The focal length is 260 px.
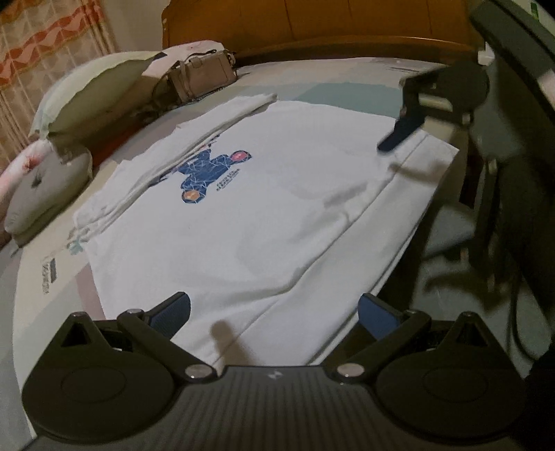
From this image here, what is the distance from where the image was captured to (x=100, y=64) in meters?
0.490

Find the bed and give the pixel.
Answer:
(45,312)

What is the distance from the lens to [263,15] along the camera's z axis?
75.8 cm

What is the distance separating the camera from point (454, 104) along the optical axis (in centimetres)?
13.5

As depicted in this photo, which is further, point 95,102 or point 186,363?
point 95,102

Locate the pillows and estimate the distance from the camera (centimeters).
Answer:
(87, 94), 48.5 centimeters

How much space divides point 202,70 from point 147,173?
21.33 inches

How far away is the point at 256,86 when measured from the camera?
61.8cm

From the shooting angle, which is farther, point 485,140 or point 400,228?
point 400,228

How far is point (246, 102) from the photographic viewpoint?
0.466 meters

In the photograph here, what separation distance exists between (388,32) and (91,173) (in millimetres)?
906

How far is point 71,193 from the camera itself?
46.5 cm

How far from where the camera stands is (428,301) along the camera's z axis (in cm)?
15.9

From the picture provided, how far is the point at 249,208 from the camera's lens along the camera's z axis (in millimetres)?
247

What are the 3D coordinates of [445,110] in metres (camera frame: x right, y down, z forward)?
(0.127, -0.091, 0.144)

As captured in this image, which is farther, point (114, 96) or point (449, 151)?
point (114, 96)

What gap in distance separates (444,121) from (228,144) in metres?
0.293

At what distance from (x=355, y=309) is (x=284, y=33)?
1.015 m

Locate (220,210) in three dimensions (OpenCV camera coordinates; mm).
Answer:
(-55, -24, 261)
